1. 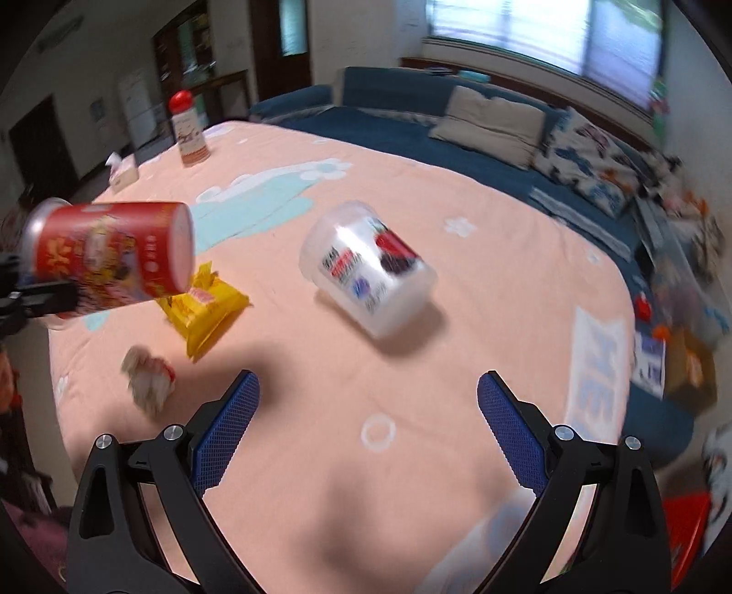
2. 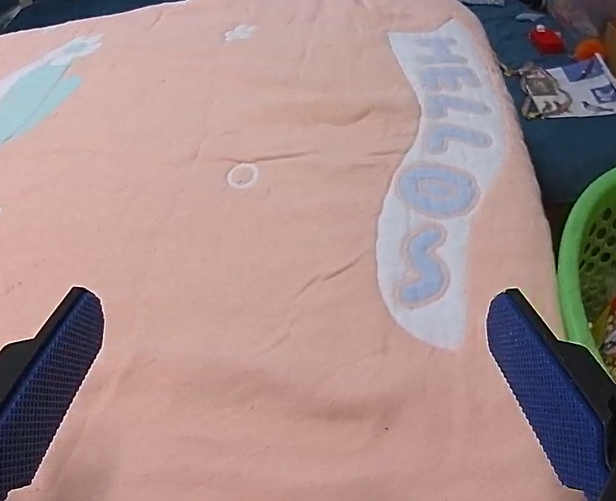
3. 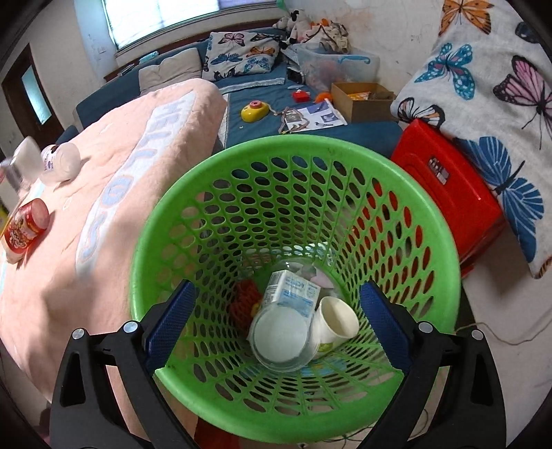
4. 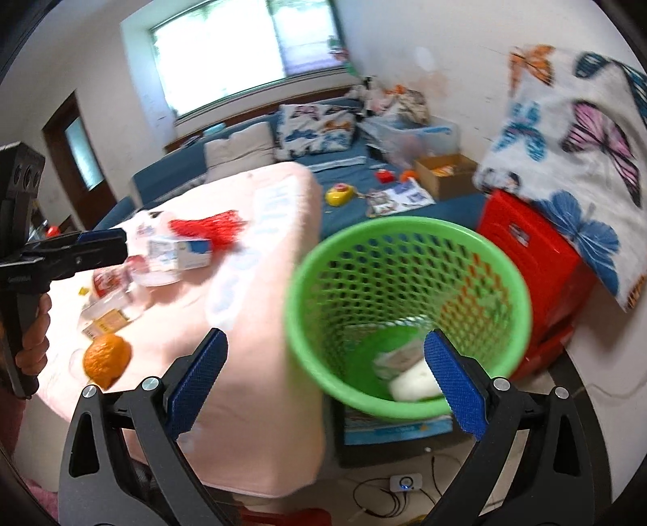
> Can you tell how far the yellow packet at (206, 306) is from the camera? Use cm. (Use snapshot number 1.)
about 23.0 centimeters
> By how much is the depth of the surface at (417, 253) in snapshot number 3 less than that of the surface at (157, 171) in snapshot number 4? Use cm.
162.7 centimeters
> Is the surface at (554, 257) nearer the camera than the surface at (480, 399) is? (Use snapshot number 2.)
no
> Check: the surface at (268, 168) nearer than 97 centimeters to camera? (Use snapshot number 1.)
yes
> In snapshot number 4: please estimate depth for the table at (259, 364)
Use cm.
about 21.3 centimeters
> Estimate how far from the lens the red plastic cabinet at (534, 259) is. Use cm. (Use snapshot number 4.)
about 35.2 centimeters
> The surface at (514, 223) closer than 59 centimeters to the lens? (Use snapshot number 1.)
yes
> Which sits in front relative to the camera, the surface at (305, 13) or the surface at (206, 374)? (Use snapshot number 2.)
the surface at (206, 374)
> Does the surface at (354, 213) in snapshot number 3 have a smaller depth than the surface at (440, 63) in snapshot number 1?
yes
